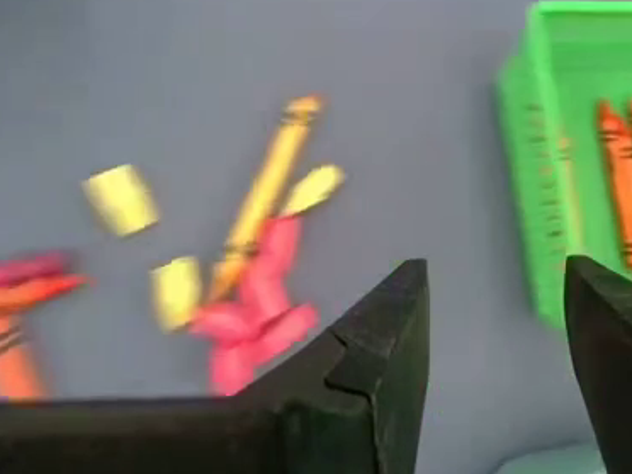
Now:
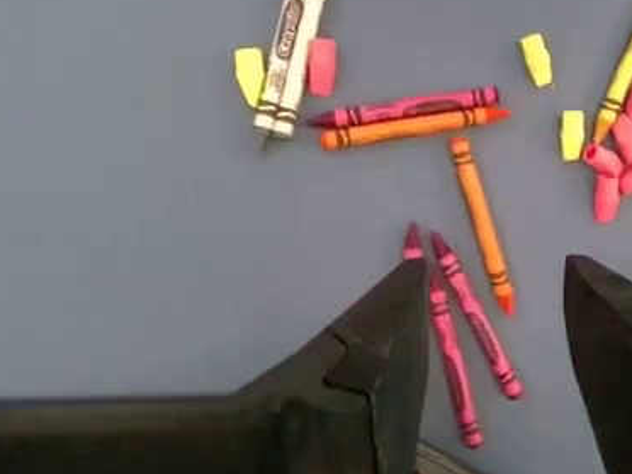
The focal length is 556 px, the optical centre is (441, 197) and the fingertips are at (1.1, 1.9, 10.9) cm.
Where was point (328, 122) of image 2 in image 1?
out of view
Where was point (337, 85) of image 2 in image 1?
out of view
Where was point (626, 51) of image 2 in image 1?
[254, 182]
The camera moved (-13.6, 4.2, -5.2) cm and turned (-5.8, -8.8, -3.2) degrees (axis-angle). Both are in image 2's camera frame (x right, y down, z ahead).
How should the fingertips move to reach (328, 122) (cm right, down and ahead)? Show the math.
Match in image 1: out of view, so can't triangulate
Depth by eye ~ 25.2 cm
Right of the camera = (x - centre x) * depth / focal length = (328 - 441) * 25.2 / 556 = -5.1 cm
Down from the camera = (y - centre y) * depth / focal length = (122 - 197) * 25.2 / 556 = -3.4 cm
Offset = (right, down, depth) - fingertips = (-5.1, -3.4, 25.2) - (1.1, 1.9, 10.9) = (-6.2, -5.3, 14.3) cm
Between the fingers? no
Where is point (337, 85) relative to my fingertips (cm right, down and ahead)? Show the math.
Match in image 1: out of view, so can't triangulate
Depth by eye ~ 25.8 cm
Right of the camera = (x - centre x) * depth / focal length = (337 - 441) * 25.8 / 556 = -4.8 cm
Down from the camera = (y - centre y) * depth / focal length = (85 - 197) * 25.8 / 556 = -5.2 cm
Offset = (right, down, depth) - fingertips = (-4.8, -5.2, 25.8) - (1.1, 1.9, 10.9) = (-5.9, -7.1, 14.9) cm
Between the fingers? no
